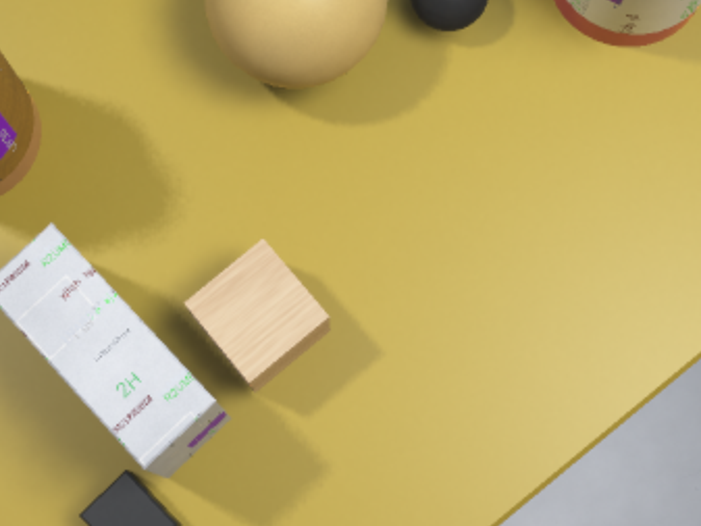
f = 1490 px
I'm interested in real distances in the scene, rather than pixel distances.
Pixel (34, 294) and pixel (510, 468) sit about 18.1 centimetres from each other.
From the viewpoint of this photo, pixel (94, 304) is 48.4 centimetres away.
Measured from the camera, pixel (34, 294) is 48.5 centimetres away.
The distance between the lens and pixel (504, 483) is 54.2 centimetres.
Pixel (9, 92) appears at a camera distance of 50.8 centimetres.
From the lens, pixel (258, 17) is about 51.1 centimetres away.
